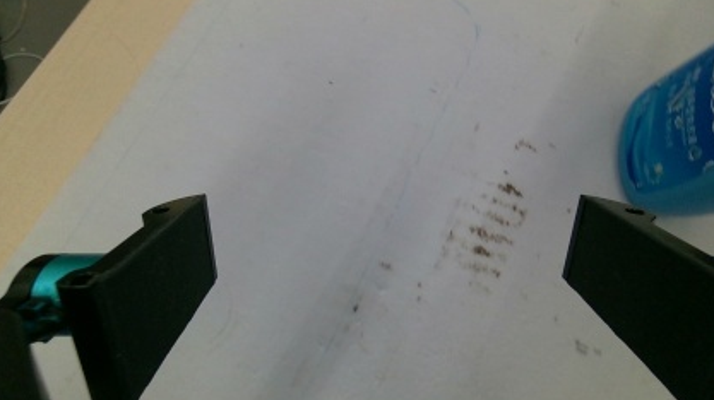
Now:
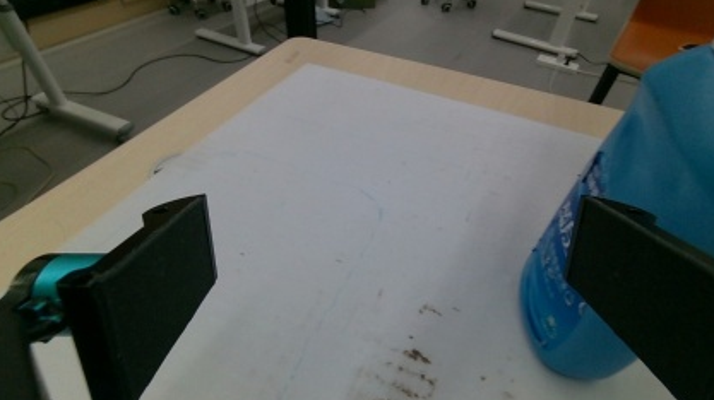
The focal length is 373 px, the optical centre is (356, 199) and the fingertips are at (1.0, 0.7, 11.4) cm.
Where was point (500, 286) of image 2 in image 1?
[600, 121]
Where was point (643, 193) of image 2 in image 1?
out of view
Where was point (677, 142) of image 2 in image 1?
out of view
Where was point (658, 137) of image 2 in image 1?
out of view
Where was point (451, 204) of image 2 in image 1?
[560, 19]
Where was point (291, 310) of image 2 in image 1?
[389, 143]
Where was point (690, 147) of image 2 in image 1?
out of view
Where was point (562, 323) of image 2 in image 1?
[671, 174]
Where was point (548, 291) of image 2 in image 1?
[667, 140]
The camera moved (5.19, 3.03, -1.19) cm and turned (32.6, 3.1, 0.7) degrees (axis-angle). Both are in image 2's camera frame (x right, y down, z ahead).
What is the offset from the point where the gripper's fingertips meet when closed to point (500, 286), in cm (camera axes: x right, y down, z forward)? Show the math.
Match in image 1: (600, 121)
Lens distortion: small
Corrected for the turn = (600, 121) rotated by (-32.6, -3.1, -0.7) degrees = (582, 337)
Disparity in x = 582 − 500 = 82 px
Pixels from centre = 582 − 356 = 226 px
Depth = (focal length × move right − pixels from centre × move ahead) ÷ disparity = (373 × 5.19 − 226 × (-1.19)) ÷ 82 = (1935.87 − (-268.94)) ÷ 82 = 2204.81 ÷ 82 = 26.9 cm
Right of the camera = (x − centre x) × depth ÷ focal length = (500 − 356) × 26.9 ÷ 373 = 10.4 cm
Down from the camera = (y − centre y) × depth ÷ focal length = (286 − 199) × 26.9 ÷ 373 = 6.3 cm
Offset = (right, down, depth) − fingertips = (10.4, 6.3, 26.9) − (1.0, 0.7, 11.4) = (9.4, 5.6, 15.5) cm
Is that point where the fingertips would close? no
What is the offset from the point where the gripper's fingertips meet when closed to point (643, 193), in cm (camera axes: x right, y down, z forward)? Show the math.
Match in image 1: out of view, so can't triangulate
Depth ≈ 14.5 cm
Right of the camera ≈ 11.3 cm
Down from the camera ≈ -0.3 cm
Offset = (right, down, depth) − fingertips = (11.3, -0.3, 14.5) − (1.0, 0.7, 11.4) = (10.3, -1.0, 3.1) cm
Is that point where the fingertips would close? no
